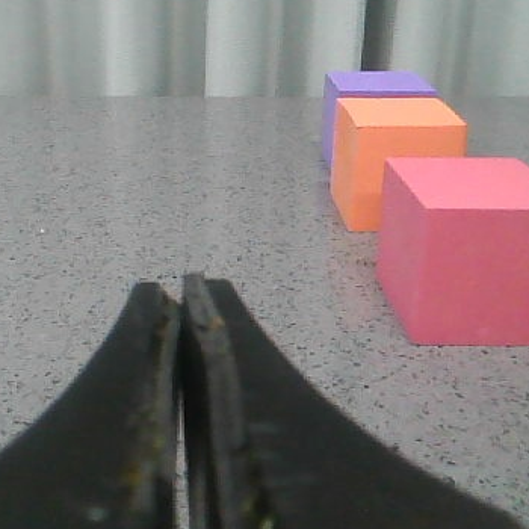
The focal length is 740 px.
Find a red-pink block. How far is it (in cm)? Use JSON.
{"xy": [481, 233], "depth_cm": 28.8}
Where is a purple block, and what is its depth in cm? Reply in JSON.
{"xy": [339, 82], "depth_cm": 50.1}
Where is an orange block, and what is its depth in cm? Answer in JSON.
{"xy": [380, 127], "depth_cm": 39.1}
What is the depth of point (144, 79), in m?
0.726
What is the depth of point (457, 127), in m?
0.390
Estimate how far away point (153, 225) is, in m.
0.419
